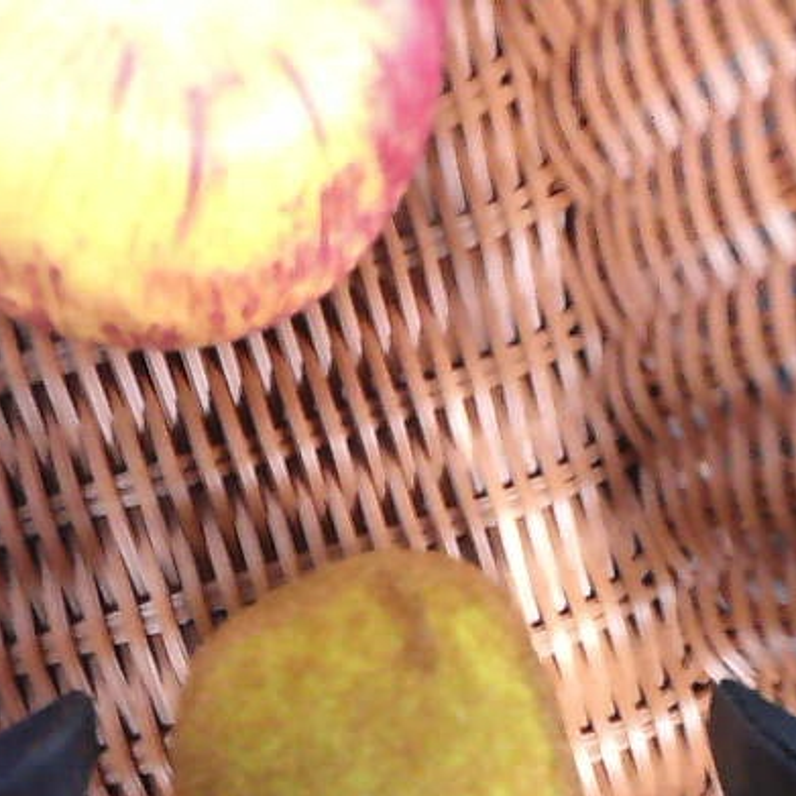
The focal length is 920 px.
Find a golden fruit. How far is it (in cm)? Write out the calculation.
Location: (387, 782)
Edge pixels: (174, 762), (573, 762)
Size in the image = 573 - 174 = 399 px
Real size: about 5.1 cm
Distance from the camera = focal length * real size / size in the image = 920 * 5.1 / 399 = 11.8 cm
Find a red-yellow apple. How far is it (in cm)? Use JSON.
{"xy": [129, 143], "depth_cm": 8.8}
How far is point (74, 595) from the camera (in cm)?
15.1
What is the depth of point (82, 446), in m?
0.15
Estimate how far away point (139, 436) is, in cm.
15.1
